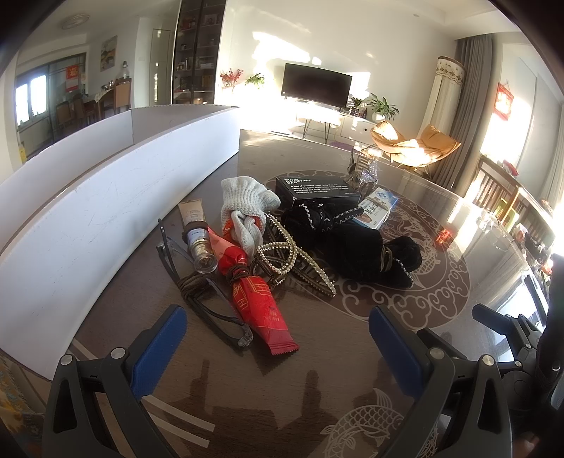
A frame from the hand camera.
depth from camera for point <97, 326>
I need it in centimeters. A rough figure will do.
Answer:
12 centimetres.
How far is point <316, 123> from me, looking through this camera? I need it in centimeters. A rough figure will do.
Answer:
Point <316, 123> sits about 242 centimetres away.
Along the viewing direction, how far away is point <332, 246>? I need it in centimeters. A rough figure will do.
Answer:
Approximately 19 centimetres.
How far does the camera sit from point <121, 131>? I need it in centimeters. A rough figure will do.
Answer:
Around 35 centimetres.
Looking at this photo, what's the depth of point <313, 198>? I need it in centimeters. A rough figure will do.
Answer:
I'd say 23 centimetres.
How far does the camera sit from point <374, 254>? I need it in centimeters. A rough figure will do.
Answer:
The depth is 18 centimetres.
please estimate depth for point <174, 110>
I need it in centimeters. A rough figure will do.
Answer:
It's about 34 centimetres away.
